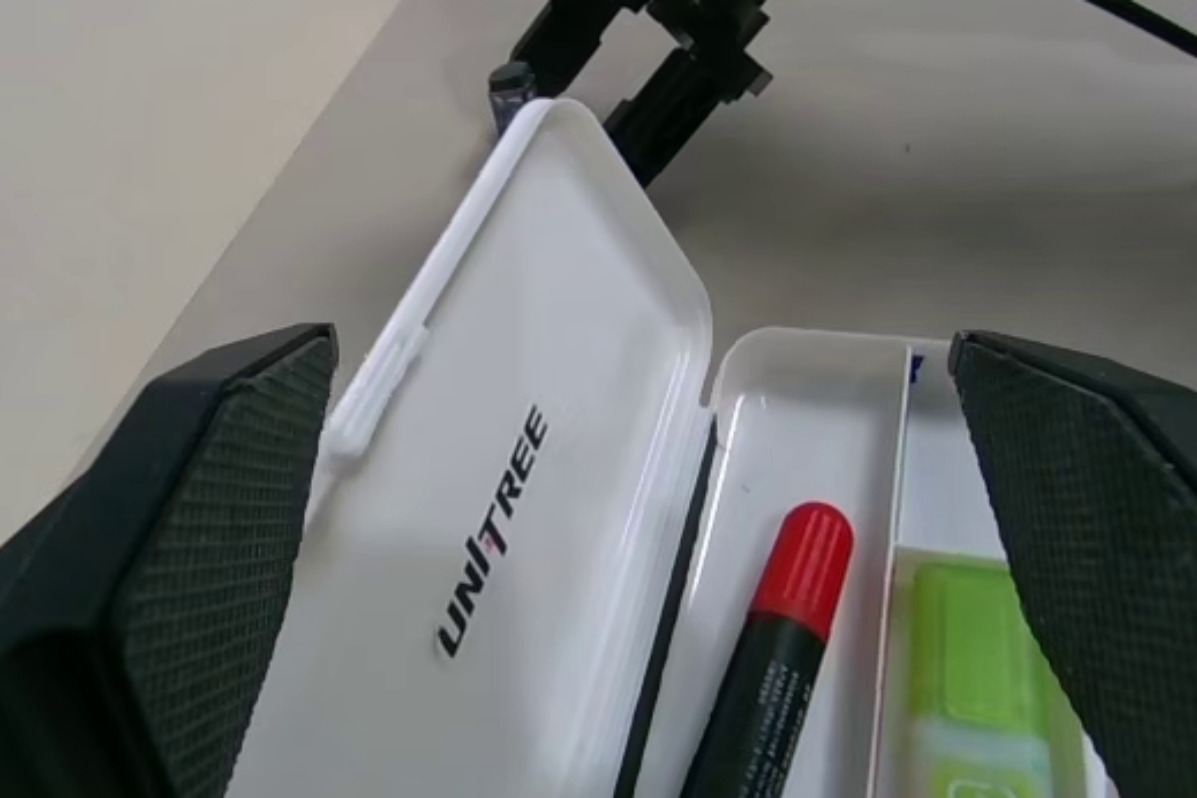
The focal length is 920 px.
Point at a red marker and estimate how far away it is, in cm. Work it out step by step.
Position in the image: (762, 656)
Edge pixels: (730, 663), (810, 692)
Apparent size = sqrt((810 - 730)**2 + (692 - 663)**2) = 85 px
Actual size ~ 1.7 cm
Depth = focal length * actual size / apparent size = 920 * 1.7 / 85 = 18.4 cm
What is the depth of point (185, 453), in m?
0.067
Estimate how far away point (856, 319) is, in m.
0.267
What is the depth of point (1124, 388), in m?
0.074
